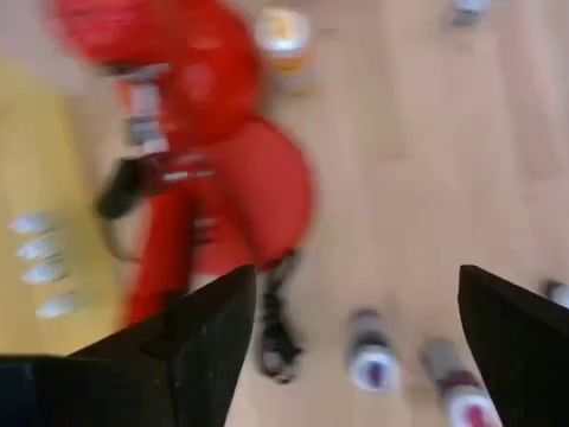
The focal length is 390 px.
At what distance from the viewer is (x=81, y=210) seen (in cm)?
38.3

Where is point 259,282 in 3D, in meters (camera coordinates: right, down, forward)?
(-0.022, 0.062, 0.350)

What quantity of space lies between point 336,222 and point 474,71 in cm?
18.7

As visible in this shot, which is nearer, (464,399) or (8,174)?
(464,399)

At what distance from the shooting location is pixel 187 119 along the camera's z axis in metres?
0.272

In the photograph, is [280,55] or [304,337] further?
[304,337]

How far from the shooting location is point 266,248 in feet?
1.089

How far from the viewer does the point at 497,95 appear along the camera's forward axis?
33.0 centimetres

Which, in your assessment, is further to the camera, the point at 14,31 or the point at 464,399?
the point at 14,31

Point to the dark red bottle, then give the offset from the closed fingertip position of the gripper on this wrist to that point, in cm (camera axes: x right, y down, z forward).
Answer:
(460, 401), offset (9.7, 10.6, 13.6)

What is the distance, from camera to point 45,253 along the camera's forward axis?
0.350 meters

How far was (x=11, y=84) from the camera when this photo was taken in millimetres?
396

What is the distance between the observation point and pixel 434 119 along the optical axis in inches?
13.28

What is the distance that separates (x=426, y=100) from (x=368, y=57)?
66 mm

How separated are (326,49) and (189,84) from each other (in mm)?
149

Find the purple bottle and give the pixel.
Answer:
(372, 355)

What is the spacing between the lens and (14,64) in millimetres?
396

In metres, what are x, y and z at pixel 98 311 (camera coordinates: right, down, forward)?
(-0.174, 0.093, 0.380)

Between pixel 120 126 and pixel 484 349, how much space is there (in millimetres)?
376
